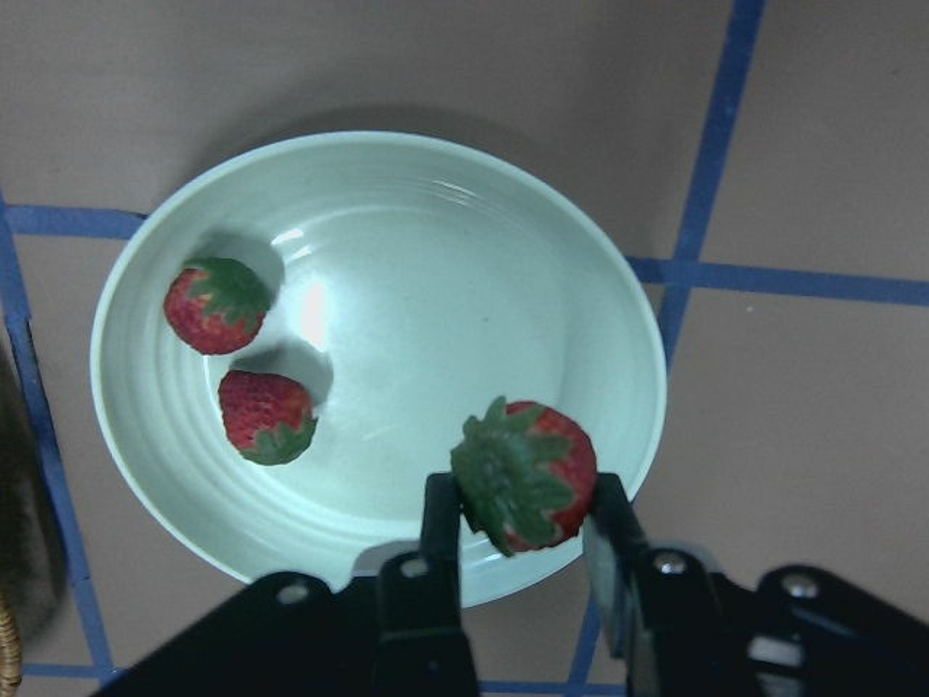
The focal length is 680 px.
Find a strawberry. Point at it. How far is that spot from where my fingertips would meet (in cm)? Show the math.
Where the fingertips would meet: pixel (524, 511), depth ≈ 15.9 cm
Strawberry: pixel (524, 463), depth ≈ 13.6 cm
Forward = object depth − fingertip depth = 13.6 − 15.9 = -2.3 cm
Right of the fingertips ≈ -0.2 cm
Down from the fingertips ≈ -1.5 cm
Distance = √(forward² + right² + down²) = √((-2.3)² + (-0.2)² + (-1.5)²) = 2.8 cm
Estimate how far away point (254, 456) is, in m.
0.236
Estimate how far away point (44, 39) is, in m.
0.203
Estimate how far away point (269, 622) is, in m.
0.098
